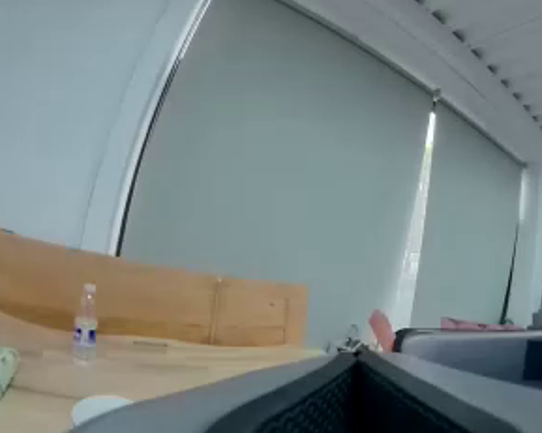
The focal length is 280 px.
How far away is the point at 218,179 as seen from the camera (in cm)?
142.7

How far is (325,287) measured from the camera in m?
1.597

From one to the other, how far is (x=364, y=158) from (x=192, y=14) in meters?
1.270

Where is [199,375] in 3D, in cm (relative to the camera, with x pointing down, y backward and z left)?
(48.7, -84.6, 24.2)

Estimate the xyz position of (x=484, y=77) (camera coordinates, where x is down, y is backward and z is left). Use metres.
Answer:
(-1.241, -1.799, -1.742)

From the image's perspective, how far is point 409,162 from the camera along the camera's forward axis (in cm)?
183.6

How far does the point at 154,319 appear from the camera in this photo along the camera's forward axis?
108.2 centimetres

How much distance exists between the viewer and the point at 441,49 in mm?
1635

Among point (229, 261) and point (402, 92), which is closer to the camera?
point (229, 261)

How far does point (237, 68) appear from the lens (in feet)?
4.789

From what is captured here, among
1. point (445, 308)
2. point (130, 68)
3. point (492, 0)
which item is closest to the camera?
point (130, 68)

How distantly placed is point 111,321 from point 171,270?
0.295 metres

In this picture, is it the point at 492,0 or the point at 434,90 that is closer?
the point at 492,0

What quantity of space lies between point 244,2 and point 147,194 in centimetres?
118.4

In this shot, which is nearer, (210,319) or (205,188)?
(210,319)

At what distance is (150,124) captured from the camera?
1323 millimetres

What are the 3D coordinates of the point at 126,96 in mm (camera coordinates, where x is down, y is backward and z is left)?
(-471, -1117, 603)

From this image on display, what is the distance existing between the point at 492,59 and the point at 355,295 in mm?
2273

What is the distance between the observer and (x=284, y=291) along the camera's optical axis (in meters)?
1.283

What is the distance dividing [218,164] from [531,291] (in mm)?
3289

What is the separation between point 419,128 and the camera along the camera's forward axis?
1.874 m

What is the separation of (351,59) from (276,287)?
4.978 ft

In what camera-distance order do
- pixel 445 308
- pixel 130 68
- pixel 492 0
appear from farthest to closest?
pixel 445 308, pixel 492 0, pixel 130 68
